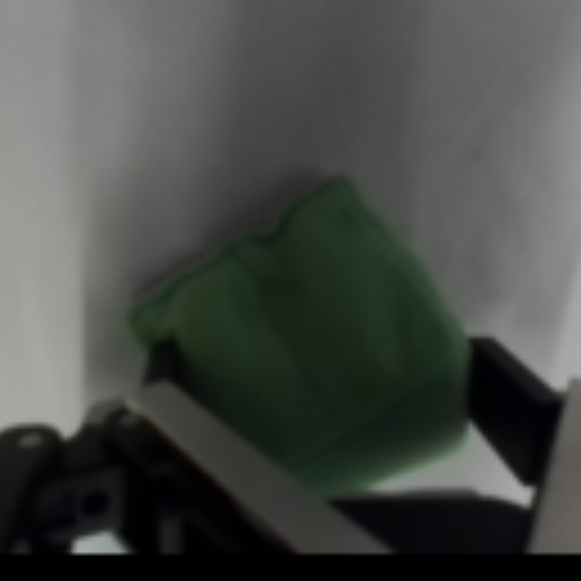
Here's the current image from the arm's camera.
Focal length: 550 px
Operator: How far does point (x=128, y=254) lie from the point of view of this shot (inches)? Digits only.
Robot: 6.2
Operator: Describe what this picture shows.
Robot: A blurry close-up shows a green, soft-looking item between the black fingers of a gripper, against a plain grey background.
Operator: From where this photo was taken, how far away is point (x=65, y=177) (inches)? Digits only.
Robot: 5.8
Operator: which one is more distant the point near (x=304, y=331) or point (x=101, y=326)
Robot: point (x=101, y=326)
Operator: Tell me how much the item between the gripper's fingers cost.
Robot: I can't tell its price from the photo.
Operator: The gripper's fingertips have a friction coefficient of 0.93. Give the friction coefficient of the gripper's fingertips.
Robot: The friction coefficient of the fingertips is 0.93.
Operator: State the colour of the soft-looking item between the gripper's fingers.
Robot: It is green.
